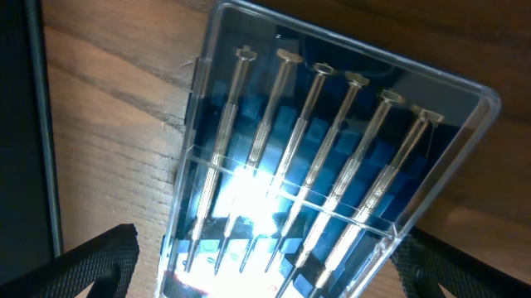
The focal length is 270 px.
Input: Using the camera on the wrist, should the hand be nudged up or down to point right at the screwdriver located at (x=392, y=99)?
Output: Go up.
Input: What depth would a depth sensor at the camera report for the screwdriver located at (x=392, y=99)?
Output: Roughly 7.6 cm.
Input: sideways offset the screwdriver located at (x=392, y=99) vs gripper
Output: 3.7 cm right.
